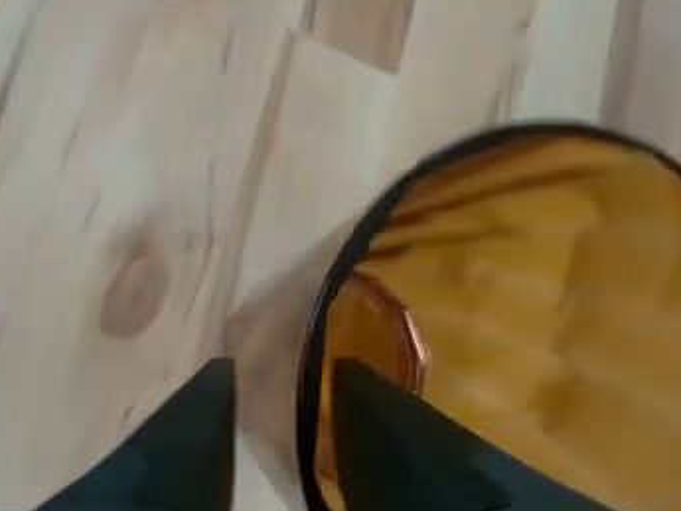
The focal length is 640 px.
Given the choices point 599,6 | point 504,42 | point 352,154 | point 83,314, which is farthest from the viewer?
point 599,6

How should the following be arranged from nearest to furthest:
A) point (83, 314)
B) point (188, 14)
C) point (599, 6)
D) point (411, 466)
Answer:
point (411, 466) → point (83, 314) → point (188, 14) → point (599, 6)

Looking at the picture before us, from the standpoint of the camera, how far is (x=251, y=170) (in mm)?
210

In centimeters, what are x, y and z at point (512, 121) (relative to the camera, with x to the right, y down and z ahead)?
(6.4, -5.1, 26.1)

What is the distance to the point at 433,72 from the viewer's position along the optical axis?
0.248 metres

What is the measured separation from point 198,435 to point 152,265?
126 mm

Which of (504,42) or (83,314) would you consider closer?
(83,314)

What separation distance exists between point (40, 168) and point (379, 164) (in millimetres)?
115

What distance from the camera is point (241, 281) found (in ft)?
0.667

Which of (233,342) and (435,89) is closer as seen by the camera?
(233,342)

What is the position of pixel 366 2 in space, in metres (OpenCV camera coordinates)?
(0.008, -0.091, 0.238)

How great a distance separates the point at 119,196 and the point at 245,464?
92 millimetres

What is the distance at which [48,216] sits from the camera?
0.179 metres

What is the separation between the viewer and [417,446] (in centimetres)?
7.6

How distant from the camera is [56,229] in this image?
179 millimetres

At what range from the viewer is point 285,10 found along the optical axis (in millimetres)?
223

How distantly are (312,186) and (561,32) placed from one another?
0.432 feet

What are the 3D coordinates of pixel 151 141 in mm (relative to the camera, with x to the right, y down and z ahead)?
(-60, -36, 196)

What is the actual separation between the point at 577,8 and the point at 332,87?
0.398 feet

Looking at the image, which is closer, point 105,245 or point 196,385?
point 196,385

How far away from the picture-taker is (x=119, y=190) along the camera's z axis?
189 mm

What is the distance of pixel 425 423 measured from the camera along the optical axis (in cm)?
8.3

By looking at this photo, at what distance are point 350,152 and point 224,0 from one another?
67 millimetres
